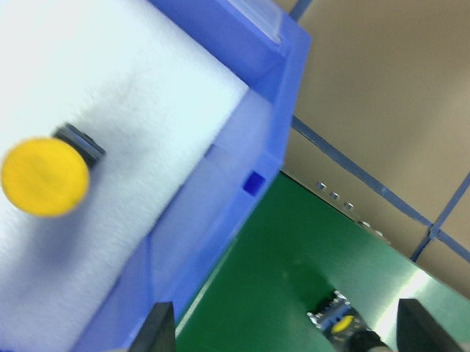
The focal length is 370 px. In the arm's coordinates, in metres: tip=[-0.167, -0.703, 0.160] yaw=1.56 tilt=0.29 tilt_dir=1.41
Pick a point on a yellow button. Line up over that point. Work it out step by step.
Yellow button: at (44, 172)
Spot straight below the gripper: (235, 244)
Error right in the picture ≈ -0.100 m
Error up in the picture ≈ 0.060 m
Picture right, in the arm's axes = (cos(yaw), sin(yaw)) = (cos(1.56), sin(1.56)) = (0.011, 1.000)
Picture up, in the arm's axes = (-sin(yaw), cos(yaw)) = (-1.000, 0.011)
Move = error right × picture right + error up × picture up = -0.100 × (0.011, 1.000) + 0.060 × (-1.000, 0.011) = (-0.061, -0.099) m
Target = tip + move = (-0.167, -0.703) + (-0.061, -0.099) = (-0.228, -0.802) m
Length of the move = √((-0.061)² + (-0.099)²) = 0.116 m
Already lined up (within 0.02 m)? 0.116 ≥ 0.02, so no
